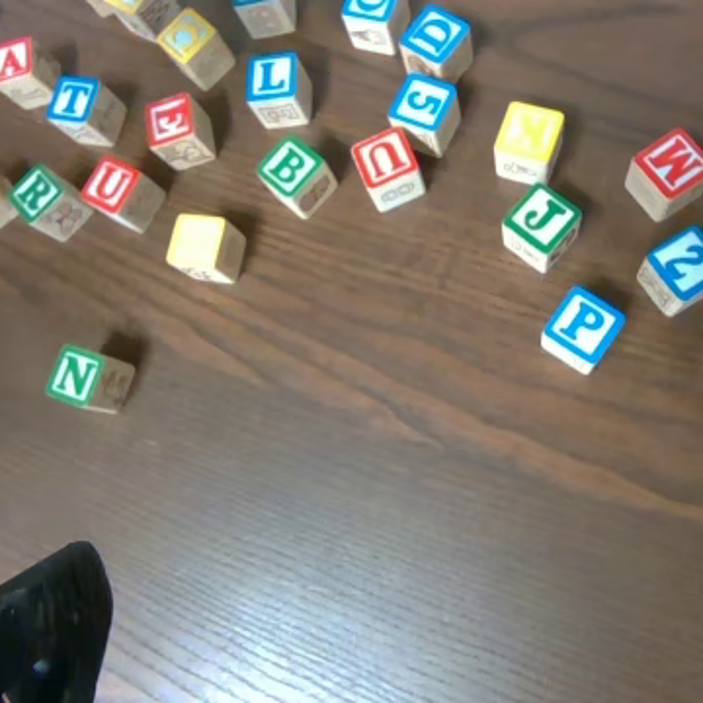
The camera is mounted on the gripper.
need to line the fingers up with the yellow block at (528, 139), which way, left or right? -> right
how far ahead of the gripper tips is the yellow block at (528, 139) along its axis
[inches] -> roughly 10.9 in
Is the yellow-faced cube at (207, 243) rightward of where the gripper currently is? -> no
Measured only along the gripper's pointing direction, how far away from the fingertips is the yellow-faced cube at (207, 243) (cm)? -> roughly 27.3 cm
